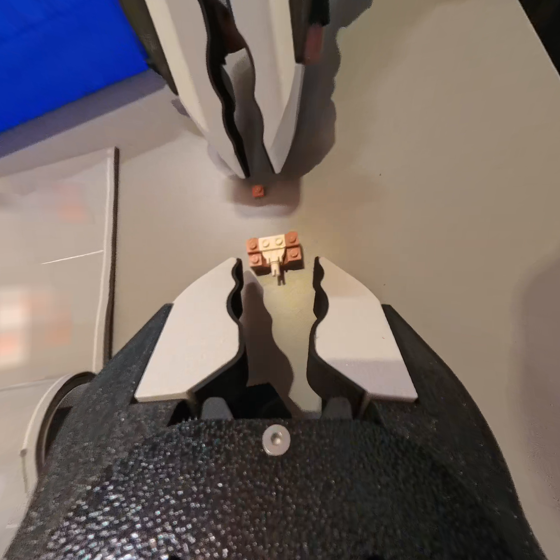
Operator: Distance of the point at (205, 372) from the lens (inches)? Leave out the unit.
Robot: 2.6
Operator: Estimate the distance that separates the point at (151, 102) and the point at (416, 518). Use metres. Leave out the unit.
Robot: 0.293
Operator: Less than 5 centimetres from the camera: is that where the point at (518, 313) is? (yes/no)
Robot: No
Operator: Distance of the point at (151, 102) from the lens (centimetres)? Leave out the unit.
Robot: 20.8
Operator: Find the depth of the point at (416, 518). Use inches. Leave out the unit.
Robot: 1.5
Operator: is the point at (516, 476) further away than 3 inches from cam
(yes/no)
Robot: Yes
